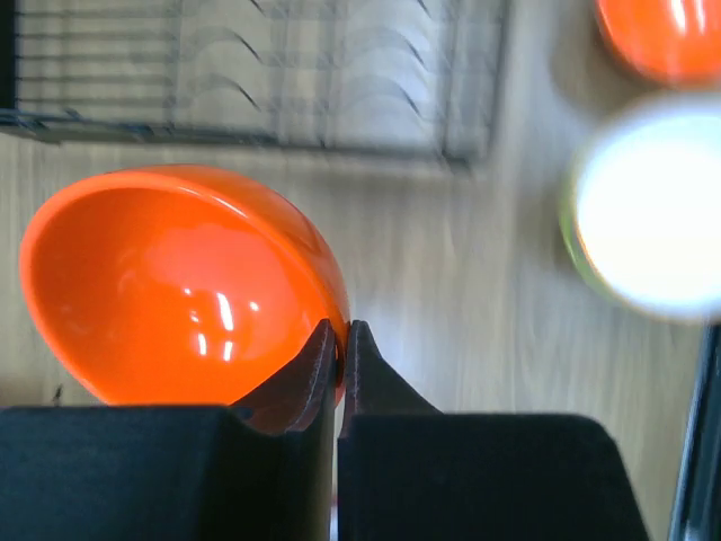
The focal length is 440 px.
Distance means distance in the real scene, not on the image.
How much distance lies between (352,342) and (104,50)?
1.343 feet

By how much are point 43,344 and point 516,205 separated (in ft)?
1.48

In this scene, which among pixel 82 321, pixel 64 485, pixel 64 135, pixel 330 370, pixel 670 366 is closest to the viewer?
pixel 64 485

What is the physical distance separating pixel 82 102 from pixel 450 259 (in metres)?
0.35

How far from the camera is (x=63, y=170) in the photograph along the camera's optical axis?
1.326ft

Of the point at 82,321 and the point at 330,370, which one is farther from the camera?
the point at 82,321

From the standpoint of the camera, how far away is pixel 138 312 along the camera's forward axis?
0.17 meters

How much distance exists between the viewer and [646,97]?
0.995 feet

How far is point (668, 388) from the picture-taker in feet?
1.04

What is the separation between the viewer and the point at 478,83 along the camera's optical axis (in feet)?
1.07

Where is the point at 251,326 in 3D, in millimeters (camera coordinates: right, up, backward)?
(-45, -20, -179)

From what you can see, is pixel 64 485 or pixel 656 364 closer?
pixel 64 485

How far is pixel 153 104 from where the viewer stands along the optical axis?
380 mm

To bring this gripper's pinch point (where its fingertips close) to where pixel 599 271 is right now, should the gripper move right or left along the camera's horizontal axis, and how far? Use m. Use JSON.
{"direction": "right", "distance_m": 0.141}

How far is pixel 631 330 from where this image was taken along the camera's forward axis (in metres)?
0.32

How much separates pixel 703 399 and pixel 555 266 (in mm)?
139

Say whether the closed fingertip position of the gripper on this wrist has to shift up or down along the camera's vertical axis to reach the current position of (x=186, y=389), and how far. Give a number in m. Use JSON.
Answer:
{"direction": "down", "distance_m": 0.026}

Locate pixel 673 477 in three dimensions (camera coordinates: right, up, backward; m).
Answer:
(0.229, -0.149, -0.323)

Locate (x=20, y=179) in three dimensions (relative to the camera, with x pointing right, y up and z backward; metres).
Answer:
(-0.326, 0.091, -0.415)

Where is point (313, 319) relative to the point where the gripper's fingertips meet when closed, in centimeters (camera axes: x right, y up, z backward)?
(-1.2, 0.3, -1.5)

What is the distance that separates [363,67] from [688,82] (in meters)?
0.23

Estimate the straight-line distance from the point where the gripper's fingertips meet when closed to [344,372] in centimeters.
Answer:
5.1

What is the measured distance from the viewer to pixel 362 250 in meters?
0.35

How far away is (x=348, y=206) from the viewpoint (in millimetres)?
354

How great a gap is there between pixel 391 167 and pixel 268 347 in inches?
8.26

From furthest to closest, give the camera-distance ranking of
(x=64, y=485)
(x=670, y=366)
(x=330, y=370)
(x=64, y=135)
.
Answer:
1. (x=64, y=135)
2. (x=670, y=366)
3. (x=330, y=370)
4. (x=64, y=485)
